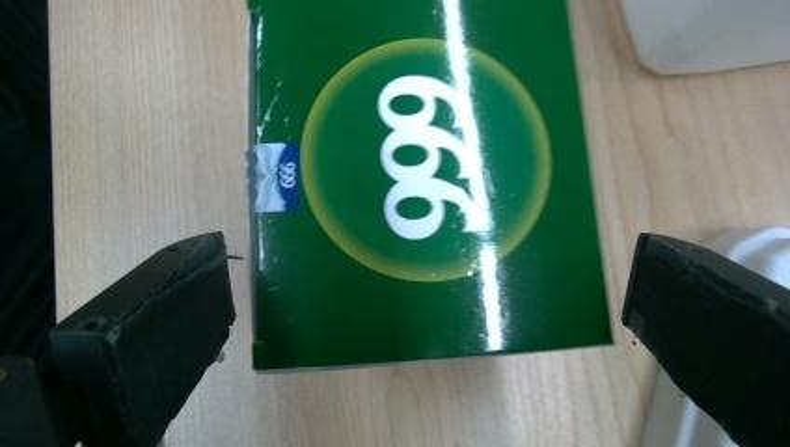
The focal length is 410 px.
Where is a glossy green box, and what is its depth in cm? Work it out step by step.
Pixel: (425, 248)
Opposite edges: (252, 185), (589, 178)
Span in pixels = sqrt((589 - 252)^2 + (185 - 178)^2) = 337 px
Real span ≈ 7.3 cm
Depth = focal length * real span / span in pixels = 410 * 7.3 / 337 = 8.9 cm
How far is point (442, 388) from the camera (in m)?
0.153
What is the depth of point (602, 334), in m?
0.084
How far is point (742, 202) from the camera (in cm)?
16.7
